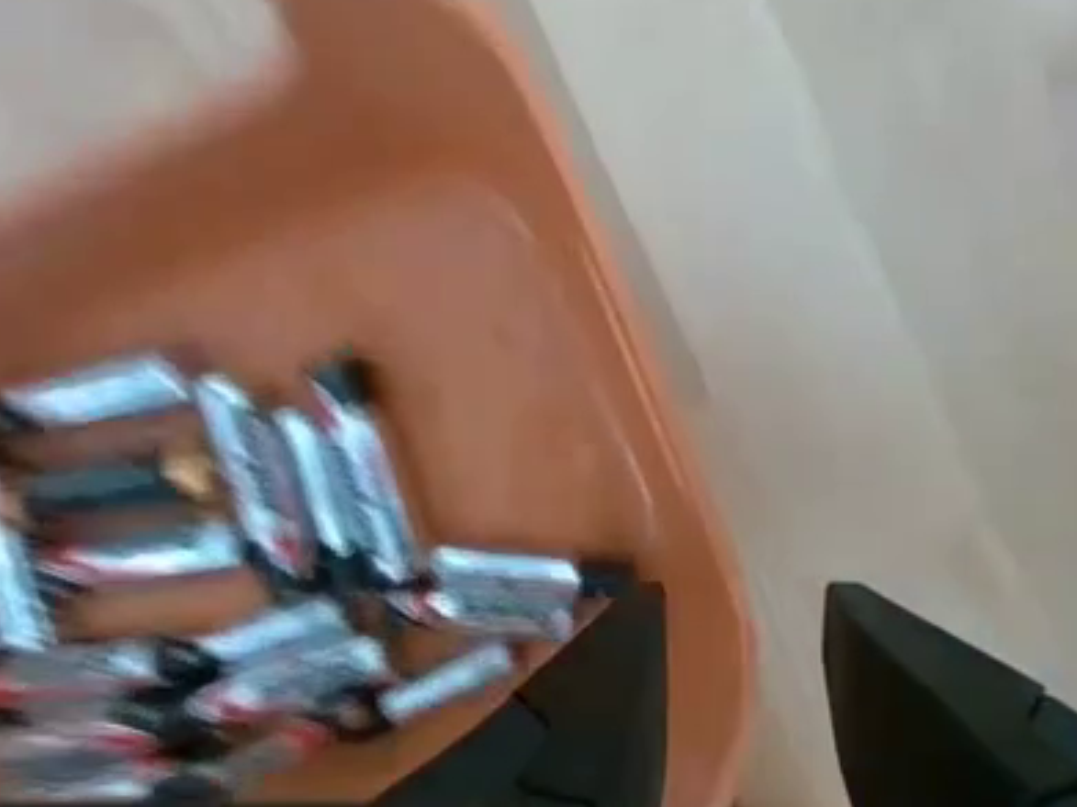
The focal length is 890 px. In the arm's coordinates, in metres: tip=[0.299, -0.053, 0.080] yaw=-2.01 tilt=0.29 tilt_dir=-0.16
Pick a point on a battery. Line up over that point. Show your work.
Battery: at (345, 389)
Where the gripper would land: (747, 510)
Error right in the picture ≈ -0.089 m
Error up in the picture ≈ 0.027 m
Picture right, in the arm's axes = (cos(yaw), sin(yaw)) = (cos(-2.01), sin(-2.01)) = (-0.425, -0.905)
Picture up, in the arm's axes = (-sin(yaw), cos(yaw)) = (0.905, -0.425)
Move = error right * picture right + error up * picture up = -0.089 * (-0.425, -0.905) + 0.027 * (0.905, -0.425) = (0.062, 0.069) m
New position = tip + move = (0.299, -0.053) + (0.062, 0.069) = (0.361, 0.016) m
Length of the move = sqrt(0.062^2 + 0.069^2) = 0.093 m
Already lined up (within 0.02 m)? 0.093 >= 0.02, so no
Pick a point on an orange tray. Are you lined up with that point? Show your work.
Orange tray: at (351, 210)
Where the gripper would land: (747, 510)
Error right in the picture ≈ -0.087 m
Error up in the picture ≈ 0.066 m
Picture right, in the arm's axes = (cos(yaw), sin(yaw)) = (cos(-2.01), sin(-2.01)) = (-0.425, -0.905)
Picture up, in the arm's axes = (-sin(yaw), cos(yaw)) = (0.905, -0.425)
Move = error right * picture right + error up * picture up = -0.087 * (-0.425, -0.905) + 0.066 * (0.905, -0.425) = (0.097, 0.051) m
New position = tip + move = (0.299, -0.053) + (0.097, 0.051) = (0.396, -0.002) m
Length of the move = sqrt(0.097^2 + 0.051^2) = 0.110 m
Lined up (within 0.02 m)? 0.110 >= 0.02, so no
